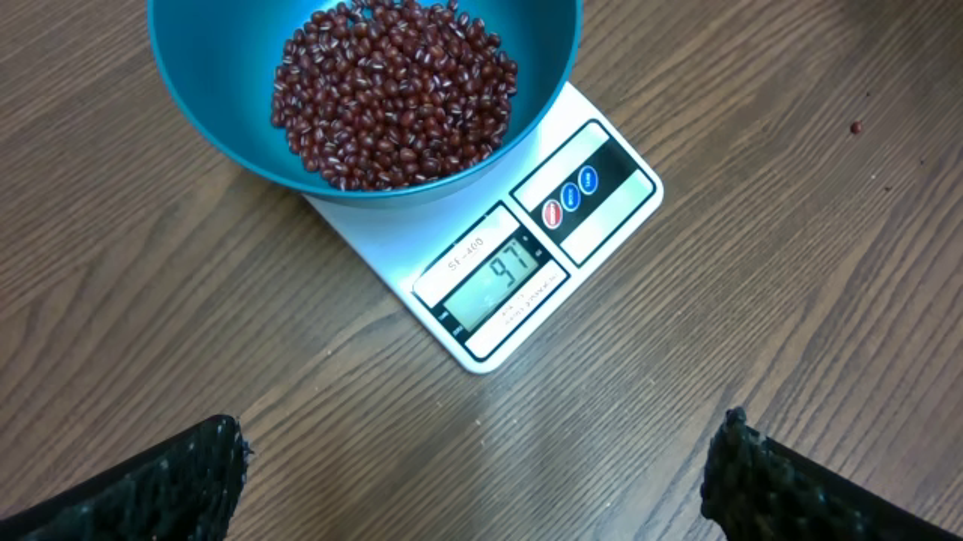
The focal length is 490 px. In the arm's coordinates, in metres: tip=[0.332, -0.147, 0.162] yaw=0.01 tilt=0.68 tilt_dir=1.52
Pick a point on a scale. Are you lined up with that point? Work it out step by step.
Scale: at (453, 262)
Where the gripper would land if it went straight down: (464, 404)
Gap right in the picture ~ -0.007 m
Gap up in the picture ~ 0.072 m
Picture right, in the arm's axes = (cos(yaw), sin(yaw)) = (cos(0.01), sin(0.01)) = (1.000, 0.010)
Picture up, in the arm's axes = (-sin(yaw), cos(yaw)) = (-0.010, 1.000)
Move = gap right * picture right + gap up * picture up = -0.007 * (1.000, 0.010) + 0.072 * (-0.010, 1.000) = (-0.008, 0.072) m
New position = tip + move = (0.332, -0.147) + (-0.008, 0.072) = (0.324, -0.075) m
Length of the move = sqrt((-0.008)**2 + 0.072**2) = 0.072 m
Lined up (within 0.02 m)? 0.072 >= 0.02, so no
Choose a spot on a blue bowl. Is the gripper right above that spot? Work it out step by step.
Blue bowl: at (212, 90)
Where the gripper would land if it went straight down: (464, 404)
Gap right in the picture ~ -0.109 m
Gap up in the picture ~ 0.129 m
Picture right, in the arm's axes = (cos(yaw), sin(yaw)) = (cos(0.01), sin(0.01)) = (1.000, 0.010)
Picture up, in the arm's axes = (-sin(yaw), cos(yaw)) = (-0.010, 1.000)
Move = gap right * picture right + gap up * picture up = -0.109 * (1.000, 0.010) + 0.129 * (-0.010, 1.000) = (-0.110, 0.128) m
New position = tip + move = (0.332, -0.147) + (-0.110, 0.128) = (0.222, -0.019) m
Length of the move = sqrt((-0.110)**2 + 0.128**2) = 0.169 m
Lined up (within 0.02 m)? 0.169 >= 0.02, so no
